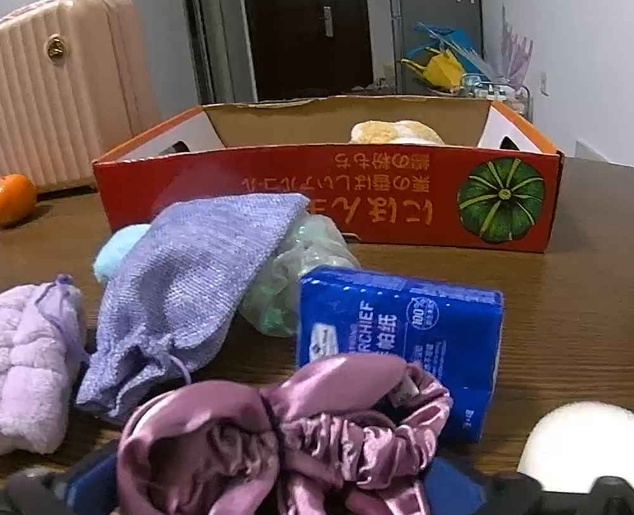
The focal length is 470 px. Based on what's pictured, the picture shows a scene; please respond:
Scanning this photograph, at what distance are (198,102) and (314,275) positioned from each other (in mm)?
3517

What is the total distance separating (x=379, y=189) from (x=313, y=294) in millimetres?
146

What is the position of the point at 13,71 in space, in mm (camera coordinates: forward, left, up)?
(430, 335, 231)

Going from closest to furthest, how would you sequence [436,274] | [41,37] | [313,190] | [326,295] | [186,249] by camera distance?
[326,295], [186,249], [436,274], [313,190], [41,37]

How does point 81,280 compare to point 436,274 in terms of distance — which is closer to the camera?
point 436,274

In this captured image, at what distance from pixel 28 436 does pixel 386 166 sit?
0.24 m

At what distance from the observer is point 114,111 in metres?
0.47

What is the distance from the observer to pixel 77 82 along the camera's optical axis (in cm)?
43.6

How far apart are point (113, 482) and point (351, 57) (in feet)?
15.70

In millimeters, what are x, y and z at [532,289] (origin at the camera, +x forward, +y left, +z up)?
(262, -129, -15)

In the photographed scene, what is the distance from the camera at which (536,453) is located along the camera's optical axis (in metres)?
0.12

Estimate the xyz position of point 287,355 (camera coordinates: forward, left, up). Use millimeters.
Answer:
(220, 14, -46)

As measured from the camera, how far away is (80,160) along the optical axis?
48.1 centimetres

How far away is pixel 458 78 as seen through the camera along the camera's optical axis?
2.26 metres

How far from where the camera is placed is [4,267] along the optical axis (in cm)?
35.1

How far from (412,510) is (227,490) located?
50mm

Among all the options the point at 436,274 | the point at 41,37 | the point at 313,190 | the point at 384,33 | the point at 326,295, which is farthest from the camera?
the point at 384,33

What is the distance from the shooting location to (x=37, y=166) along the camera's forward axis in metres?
0.49

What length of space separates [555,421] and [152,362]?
0.14 meters

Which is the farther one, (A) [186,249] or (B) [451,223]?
(B) [451,223]

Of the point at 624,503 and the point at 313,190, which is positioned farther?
the point at 313,190

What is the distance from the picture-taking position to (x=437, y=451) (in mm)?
121

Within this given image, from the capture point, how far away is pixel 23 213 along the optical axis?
45.1 cm
